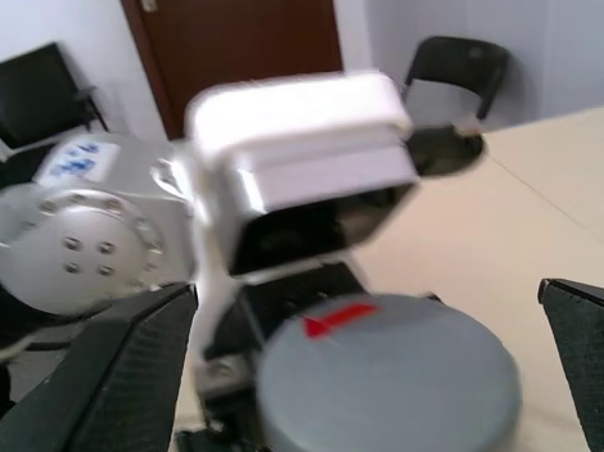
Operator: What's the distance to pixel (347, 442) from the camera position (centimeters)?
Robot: 7.8 centimetres, roughly.
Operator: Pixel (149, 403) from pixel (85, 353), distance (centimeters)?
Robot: The distance is about 1.3 centimetres.
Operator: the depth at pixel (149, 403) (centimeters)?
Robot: It's roughly 7.5 centimetres from the lens.
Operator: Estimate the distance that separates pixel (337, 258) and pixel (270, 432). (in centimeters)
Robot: It comes to 6.5 centimetres.
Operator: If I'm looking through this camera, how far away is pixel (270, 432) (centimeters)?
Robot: The camera is 8.8 centimetres from pixel (270, 432).
